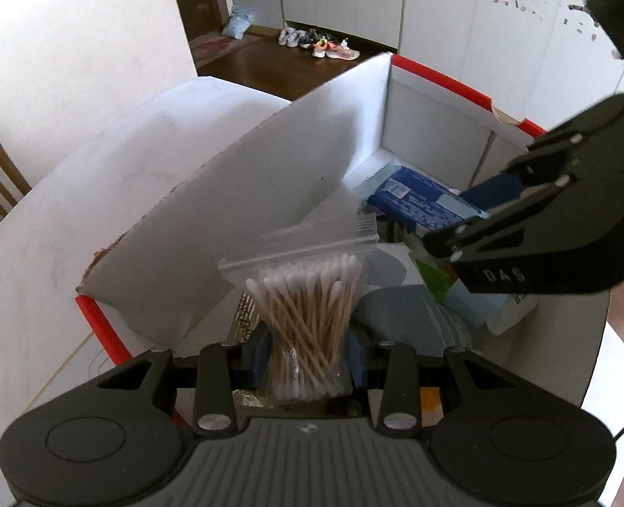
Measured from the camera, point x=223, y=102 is 38 cm away.
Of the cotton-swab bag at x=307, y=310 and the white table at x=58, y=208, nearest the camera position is the cotton-swab bag.
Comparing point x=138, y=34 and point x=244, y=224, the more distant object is point x=138, y=34.
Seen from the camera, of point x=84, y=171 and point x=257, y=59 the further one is point x=257, y=59.
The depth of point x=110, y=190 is 31 cm.
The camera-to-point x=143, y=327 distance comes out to 17 cm.
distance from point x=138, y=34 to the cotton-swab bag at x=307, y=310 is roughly 112 cm
